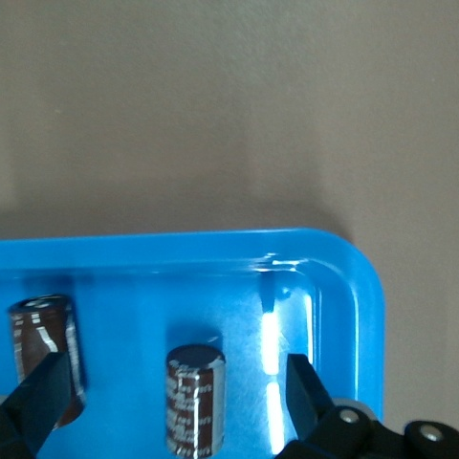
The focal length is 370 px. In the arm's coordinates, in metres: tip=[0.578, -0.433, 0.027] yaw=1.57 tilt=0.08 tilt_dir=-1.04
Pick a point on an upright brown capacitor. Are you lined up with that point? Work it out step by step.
Upright brown capacitor: at (196, 401)
Spot straight below the gripper: (181, 361)
Gap right in the image ≈ 0.007 m
Gap up in the image ≈ -0.017 m
Image right, in the arm's axes = (cos(yaw), sin(yaw)) = (cos(1.57), sin(1.57)) = (0.001, 1.000)
Image up, in the arm's axes = (-sin(yaw), cos(yaw)) = (-1.000, 0.001)
Move = gap right · image right + gap up · image up = 0.007 · (0.001, 1.000) + (-0.017) · (-1.000, 0.001) = (0.017, 0.007) m
New position = tip + move = (0.578, -0.433) + (0.017, 0.007) = (0.595, -0.426) m
Distance to move = √(0.017² + 0.007²) = 0.018 m
Lined up (within 0.02 m)? 0.018 < 0.02, so yes
